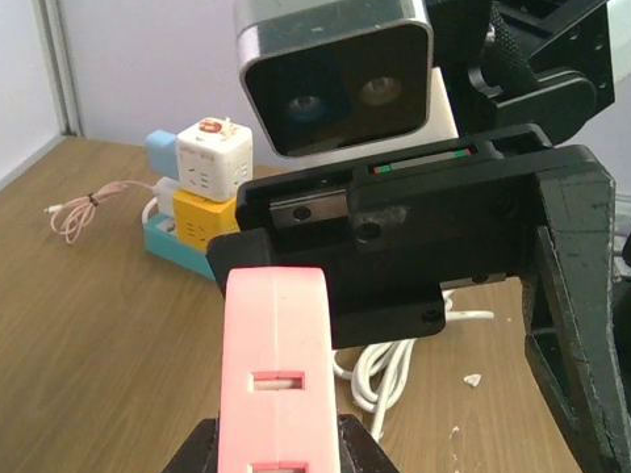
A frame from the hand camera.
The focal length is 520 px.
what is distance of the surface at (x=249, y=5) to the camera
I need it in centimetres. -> Estimated at 11.7 centimetres.
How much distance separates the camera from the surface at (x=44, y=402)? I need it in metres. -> It's about 0.397 metres away.
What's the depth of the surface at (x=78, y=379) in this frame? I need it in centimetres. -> Maybe 42.0 centimetres.
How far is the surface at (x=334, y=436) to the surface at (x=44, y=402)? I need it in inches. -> Roughly 16.2 inches in a straight line.
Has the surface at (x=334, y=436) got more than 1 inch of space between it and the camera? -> Yes.
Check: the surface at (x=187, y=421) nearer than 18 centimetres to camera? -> No.
